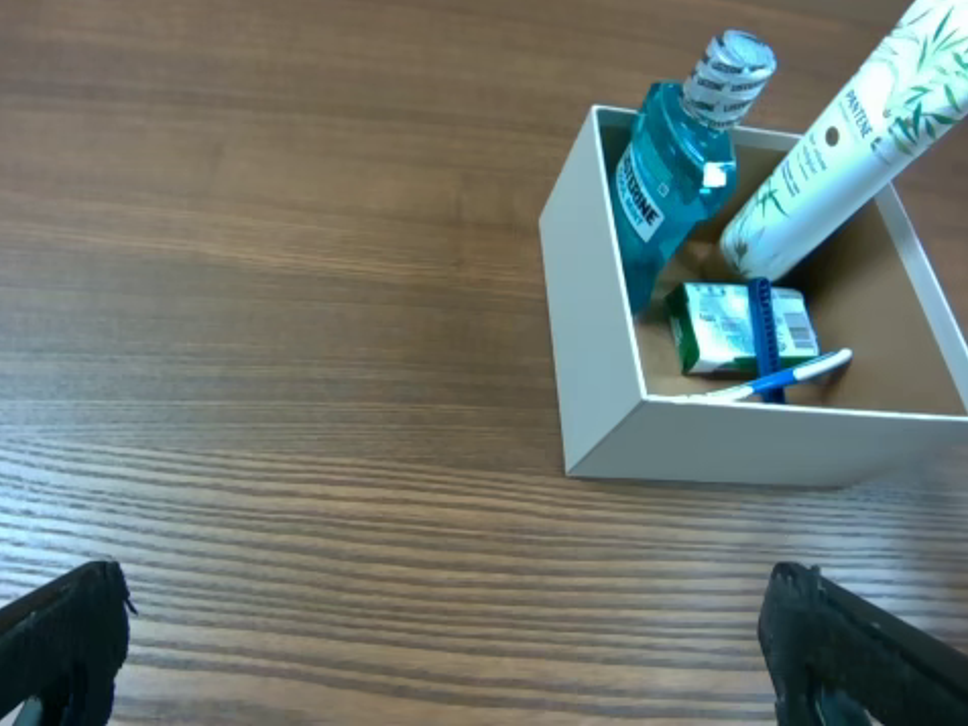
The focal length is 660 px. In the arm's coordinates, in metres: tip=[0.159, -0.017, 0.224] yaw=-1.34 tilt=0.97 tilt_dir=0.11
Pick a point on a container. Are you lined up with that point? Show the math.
Container: pixel (600, 322)
Where the gripper would land if it went straight down: (354, 684)
Gap right in the image ≈ 0.105 m
Gap up in the image ≈ 0.160 m
Image right, in the arm's axes = (cos(yaw), sin(yaw)) = (cos(-1.34), sin(-1.34)) = (0.229, -0.973)
Image up, in the arm's axes = (-sin(yaw), cos(yaw)) = (0.973, 0.229)
Move = gap right · image right + gap up · image up = 0.105 · (0.229, -0.973) + 0.160 · (0.973, 0.229) = (0.180, -0.066) m
Target = tip + move = (0.159, -0.017) + (0.180, -0.066) = (0.339, -0.083) m
Distance to move = √(0.180² + (-0.066)²) = 0.192 m
Lined up (within 0.02 m)? 0.192 ≥ 0.02, so no
